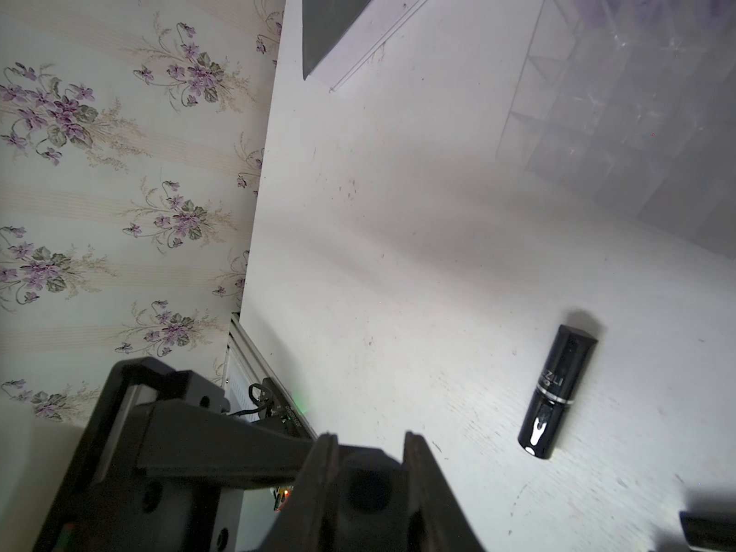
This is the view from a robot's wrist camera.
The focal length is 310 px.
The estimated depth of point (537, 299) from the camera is 21 cm.
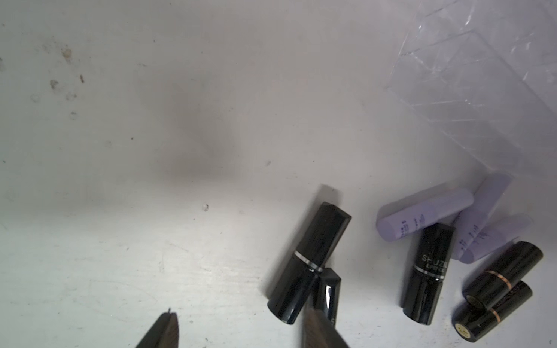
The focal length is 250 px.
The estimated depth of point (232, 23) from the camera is 13 cm.
